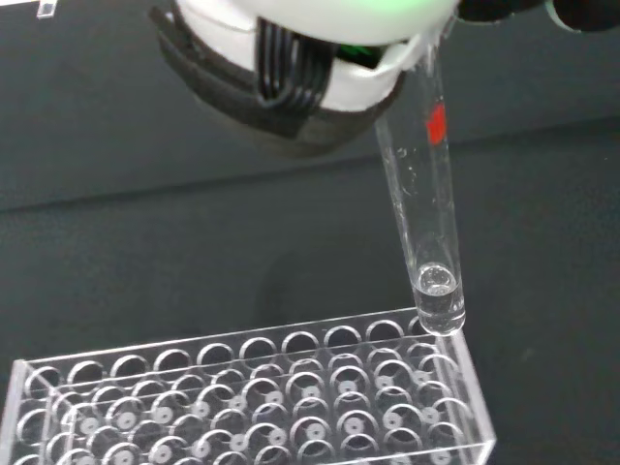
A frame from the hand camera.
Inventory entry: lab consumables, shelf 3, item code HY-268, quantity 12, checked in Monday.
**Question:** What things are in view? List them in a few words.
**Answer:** Gripper, clear tube with liquid, transparent rack, dark surface

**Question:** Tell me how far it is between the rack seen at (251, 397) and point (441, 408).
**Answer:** 12.1 centimeters

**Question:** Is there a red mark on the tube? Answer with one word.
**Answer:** Yes

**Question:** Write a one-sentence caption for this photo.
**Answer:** A robotic gripper holds a clear tube of liquid above a transparent rack on a dark surface.

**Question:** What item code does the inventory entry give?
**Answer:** The item code given is HY-268.

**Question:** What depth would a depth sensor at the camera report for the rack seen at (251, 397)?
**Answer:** 38.5 centimeters

